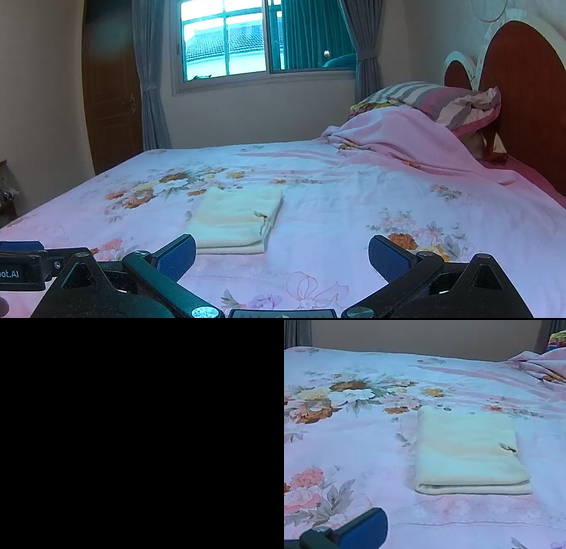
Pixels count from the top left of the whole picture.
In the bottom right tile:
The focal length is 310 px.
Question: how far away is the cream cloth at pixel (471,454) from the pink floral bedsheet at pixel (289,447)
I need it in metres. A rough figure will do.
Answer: 0.34 m

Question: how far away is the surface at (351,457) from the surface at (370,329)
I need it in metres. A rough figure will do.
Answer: 1.72 m

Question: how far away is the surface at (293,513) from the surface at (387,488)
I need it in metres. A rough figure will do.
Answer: 0.15 m

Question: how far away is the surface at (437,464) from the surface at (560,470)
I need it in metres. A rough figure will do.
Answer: 0.23 m

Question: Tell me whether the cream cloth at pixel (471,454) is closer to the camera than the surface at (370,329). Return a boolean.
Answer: True

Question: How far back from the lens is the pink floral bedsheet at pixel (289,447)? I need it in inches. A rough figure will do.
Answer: 22 in

